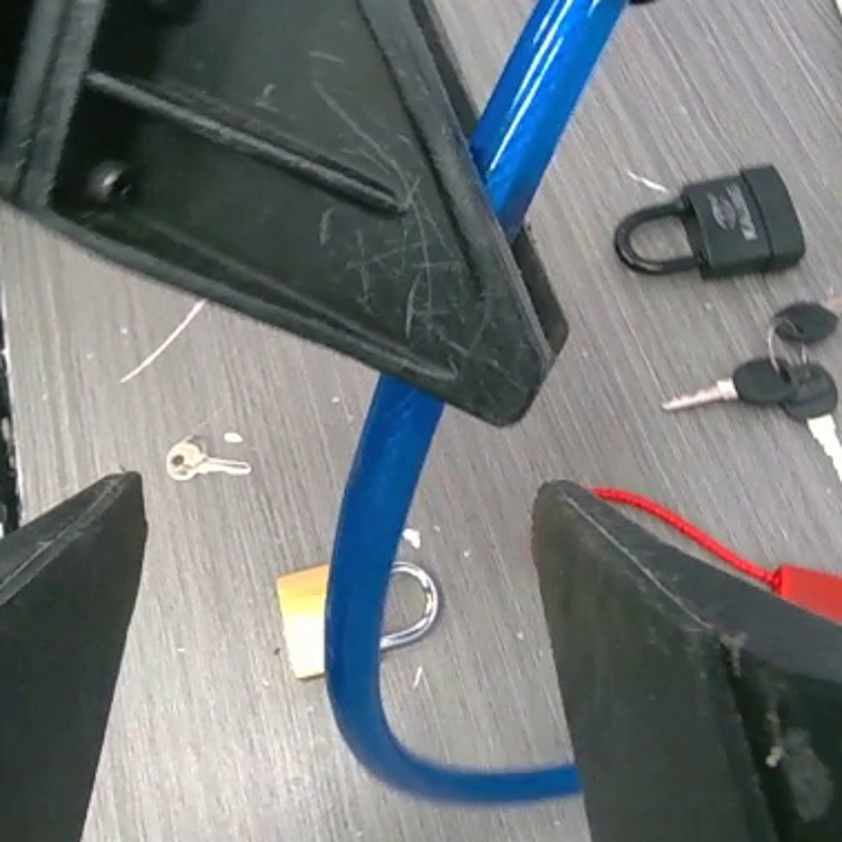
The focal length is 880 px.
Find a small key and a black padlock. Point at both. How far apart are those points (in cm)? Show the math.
Small key: at (814, 405), depth ~ 42.0 cm
Black padlock: at (740, 221), depth ~ 44.3 cm
Offset in the image plane ~ 9.7 cm
Depth offset = 44.3 - 42.0 = 2.3 cm
Straight-line distance = sqrt(offset in the image plane**2 + depth offset**2) = sqrt(9.7**2 + 2.3**2) = 10.0 cm
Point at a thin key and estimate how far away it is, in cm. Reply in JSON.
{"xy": [809, 321], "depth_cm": 43.5}
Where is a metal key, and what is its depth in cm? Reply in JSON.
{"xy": [187, 460], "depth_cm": 45.1}
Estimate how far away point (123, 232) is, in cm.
13.1
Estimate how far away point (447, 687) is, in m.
0.395
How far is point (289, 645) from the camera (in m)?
0.393
